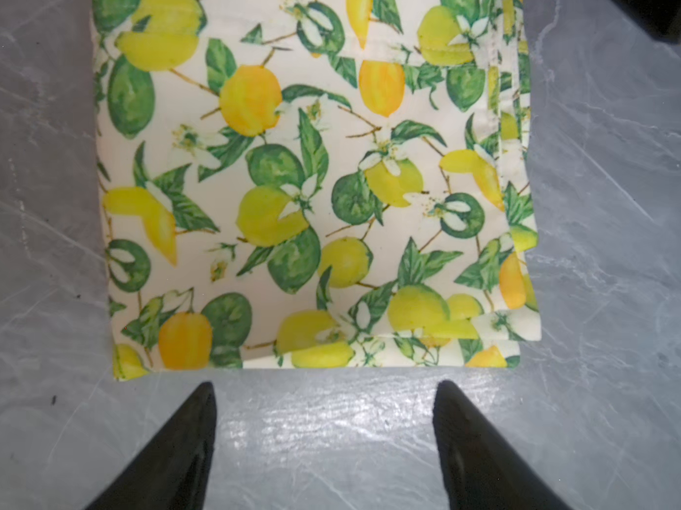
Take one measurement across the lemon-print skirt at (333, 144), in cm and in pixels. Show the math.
True size ≈ 18.2 cm
Endpoints: (98, 152), (528, 139)
Size in pixels = sqrt((528 - 98)^2 + (152 - 139)^2) = 430 px
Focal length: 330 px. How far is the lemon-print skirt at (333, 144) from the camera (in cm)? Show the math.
Distance from the camera = focal length * true size / size in pixels = 330 * 18.2 / 430 = 14.0 cm
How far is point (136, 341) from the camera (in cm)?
11.9
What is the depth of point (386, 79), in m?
0.14
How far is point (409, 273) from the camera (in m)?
0.13
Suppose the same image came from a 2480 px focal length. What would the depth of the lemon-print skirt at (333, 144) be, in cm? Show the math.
Distance from the camera = focal length * true size / size in pixels = 2480 * 18.2 / 430 = 105.0 cm
